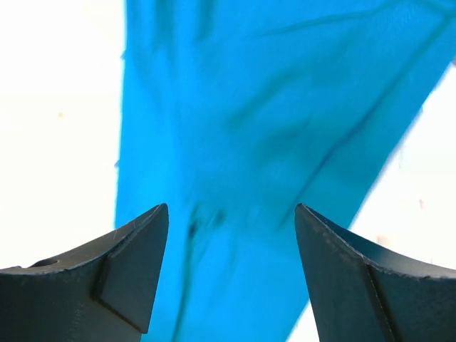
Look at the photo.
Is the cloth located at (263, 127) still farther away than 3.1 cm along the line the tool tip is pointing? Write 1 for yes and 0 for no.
1
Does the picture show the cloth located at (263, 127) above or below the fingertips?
above
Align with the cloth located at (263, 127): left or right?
right
